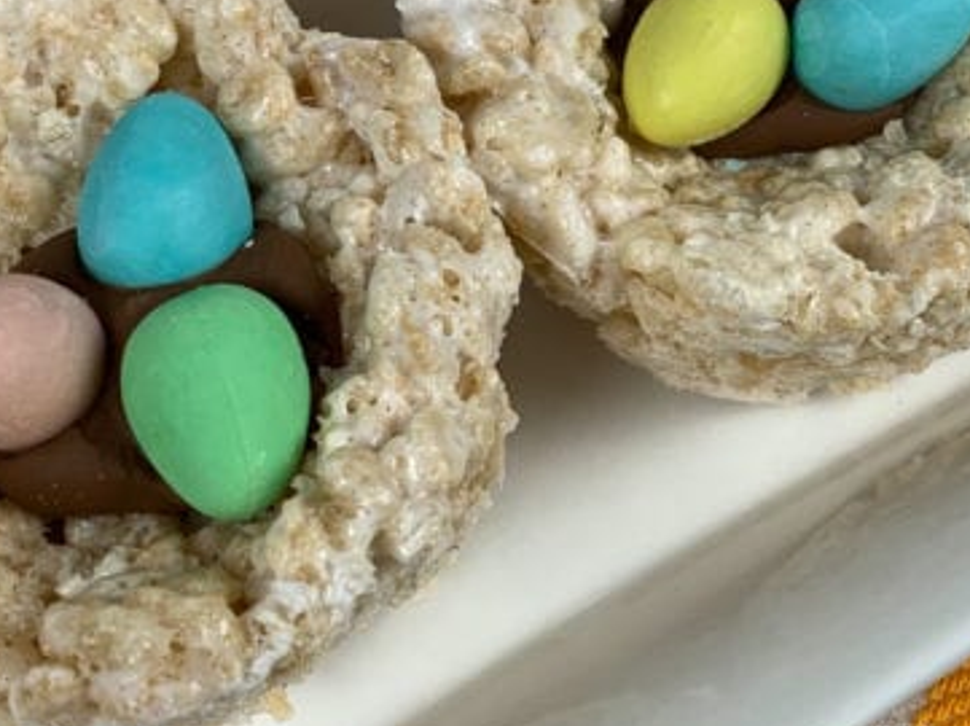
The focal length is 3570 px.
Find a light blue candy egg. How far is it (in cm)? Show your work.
Pixel: (162, 197)
Edges: (122, 283), (205, 106)
Span in the image = √((205 - 122)² + (283 - 106)²) = 195 px
Actual span ≈ 1.8 cm
Depth = focal length · actual span / span in the image = 3570 · 1.8 / 195 = 33.0 cm
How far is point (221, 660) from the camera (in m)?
0.316
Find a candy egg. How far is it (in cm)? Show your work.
Pixel: (218, 396)
Edges: (200, 286), (243, 517)
Span in the image = √((243 - 200)² + (517 - 286)²) = 235 px
Actual span ≈ 2.1 cm
Depth = focal length · actual span / span in the image = 3570 · 2.1 / 235 = 31.9 cm
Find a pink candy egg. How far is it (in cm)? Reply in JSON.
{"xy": [9, 361], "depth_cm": 32.5}
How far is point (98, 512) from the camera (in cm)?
33.3
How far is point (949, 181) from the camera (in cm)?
35.4
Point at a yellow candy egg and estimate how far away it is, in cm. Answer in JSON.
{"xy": [702, 57], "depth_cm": 35.3}
